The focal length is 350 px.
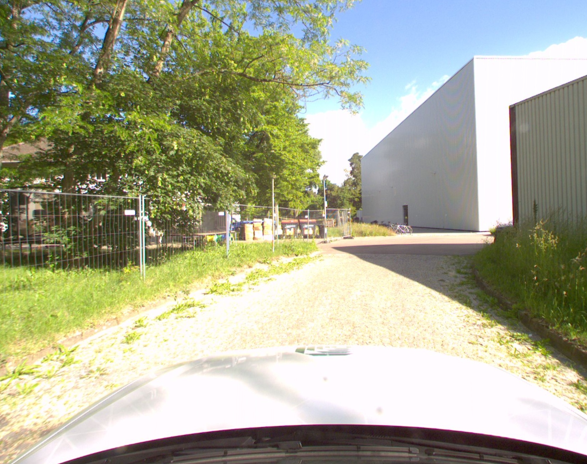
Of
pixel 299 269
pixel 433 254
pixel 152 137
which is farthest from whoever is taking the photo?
pixel 433 254

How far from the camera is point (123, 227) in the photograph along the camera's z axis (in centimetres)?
1013

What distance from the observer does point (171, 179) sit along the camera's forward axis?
7.96m

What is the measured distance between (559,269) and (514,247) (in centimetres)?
162

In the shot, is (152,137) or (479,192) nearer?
(152,137)

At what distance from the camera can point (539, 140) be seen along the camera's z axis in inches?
447

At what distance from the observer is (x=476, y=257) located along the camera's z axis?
32.3 ft

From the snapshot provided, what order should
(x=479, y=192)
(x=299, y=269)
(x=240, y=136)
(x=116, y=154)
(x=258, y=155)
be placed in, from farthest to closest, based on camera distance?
(x=479, y=192), (x=258, y=155), (x=240, y=136), (x=299, y=269), (x=116, y=154)

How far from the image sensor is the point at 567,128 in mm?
10089

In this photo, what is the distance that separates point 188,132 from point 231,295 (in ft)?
15.0

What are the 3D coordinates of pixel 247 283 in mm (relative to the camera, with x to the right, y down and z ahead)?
(-1081, 1212, 8473)

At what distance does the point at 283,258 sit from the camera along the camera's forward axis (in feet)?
42.0

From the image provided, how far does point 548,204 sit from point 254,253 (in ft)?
33.2

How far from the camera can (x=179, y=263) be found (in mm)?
8681

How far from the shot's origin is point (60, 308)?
5.31 metres

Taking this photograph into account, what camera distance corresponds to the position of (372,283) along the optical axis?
762 cm

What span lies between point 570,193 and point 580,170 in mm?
781

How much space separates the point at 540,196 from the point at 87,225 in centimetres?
1429

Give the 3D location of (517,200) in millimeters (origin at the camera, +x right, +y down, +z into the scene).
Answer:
(8784, -1191, 12827)

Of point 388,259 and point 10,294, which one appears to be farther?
point 388,259

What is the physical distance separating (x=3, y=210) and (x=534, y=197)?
2208cm

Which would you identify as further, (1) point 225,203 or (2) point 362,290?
(1) point 225,203

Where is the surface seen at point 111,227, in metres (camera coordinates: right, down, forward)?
(-4.73, -0.14, 9.48)
